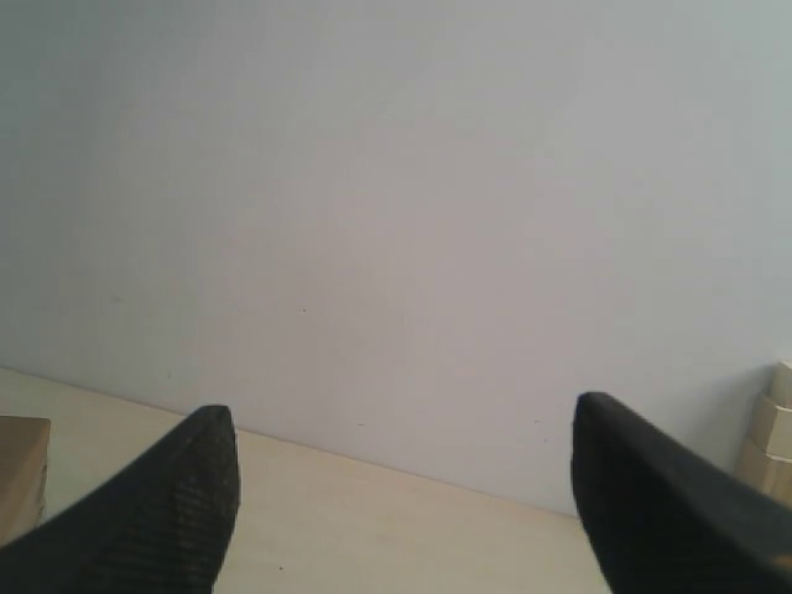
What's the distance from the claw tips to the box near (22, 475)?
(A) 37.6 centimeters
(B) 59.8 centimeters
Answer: A
